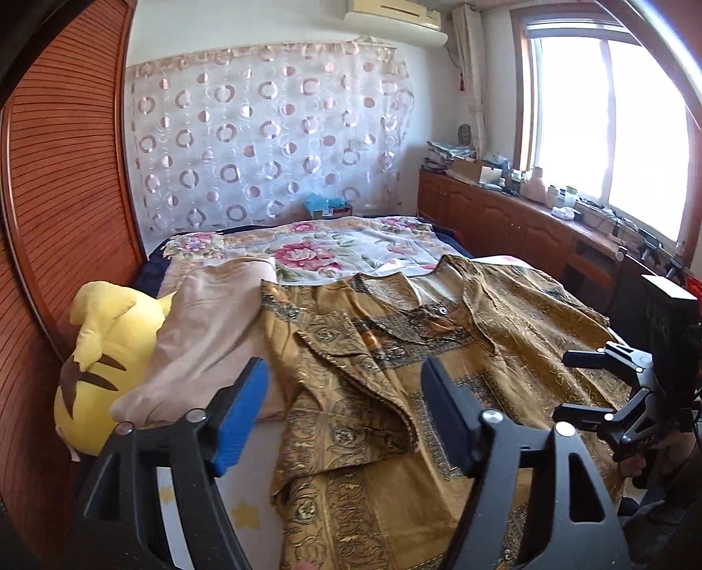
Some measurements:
The range from the camera to pixel (x=130, y=426) is 0.06 m.
Pixel (x=290, y=82) lies at roughly 1.47 m from the camera.
The real-world distance between pixel (x=290, y=82) and pixel (x=556, y=157) is approximately 1.98 m.
